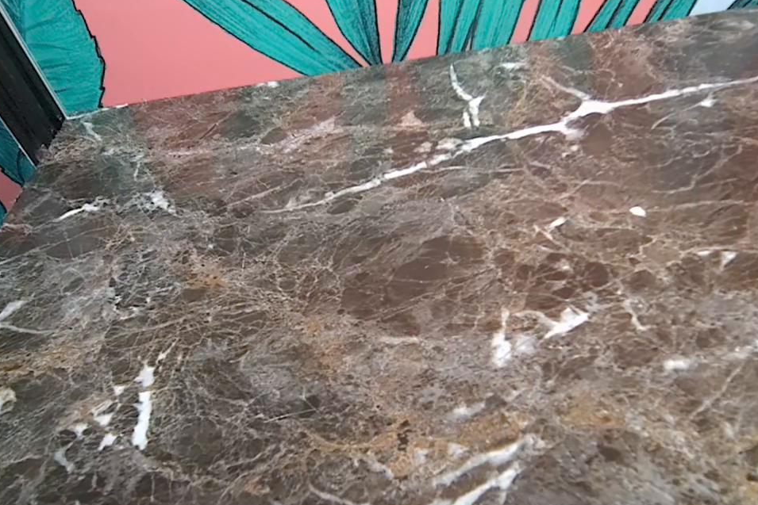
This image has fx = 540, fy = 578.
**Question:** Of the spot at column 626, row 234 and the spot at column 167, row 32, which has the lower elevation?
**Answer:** spot at column 626, row 234

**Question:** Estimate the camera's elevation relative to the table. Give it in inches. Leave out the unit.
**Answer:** 6.8

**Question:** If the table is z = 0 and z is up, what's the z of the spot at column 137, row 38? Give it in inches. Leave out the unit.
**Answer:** 1.0

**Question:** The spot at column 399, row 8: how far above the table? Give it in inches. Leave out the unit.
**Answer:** 0.6

